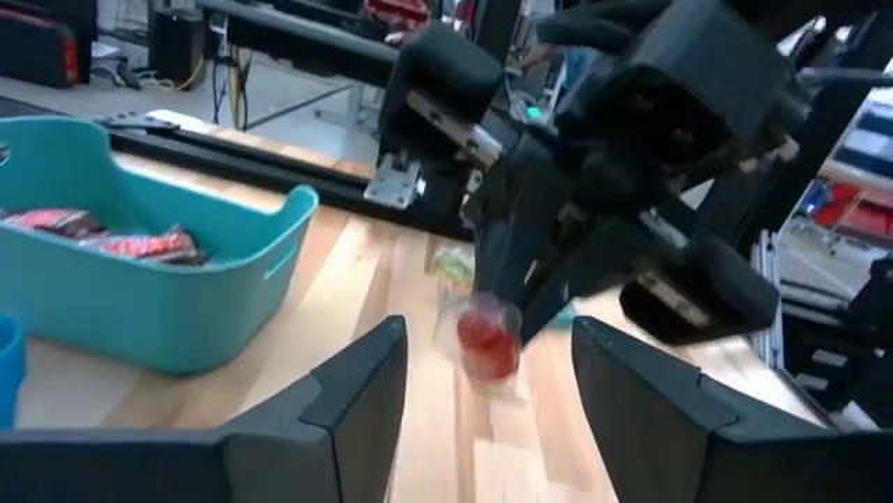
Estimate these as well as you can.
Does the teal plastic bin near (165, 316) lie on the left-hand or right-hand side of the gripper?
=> left
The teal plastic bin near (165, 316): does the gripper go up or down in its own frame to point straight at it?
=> down
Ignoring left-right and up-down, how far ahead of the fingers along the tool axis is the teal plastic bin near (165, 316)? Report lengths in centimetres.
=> 9.7 centimetres
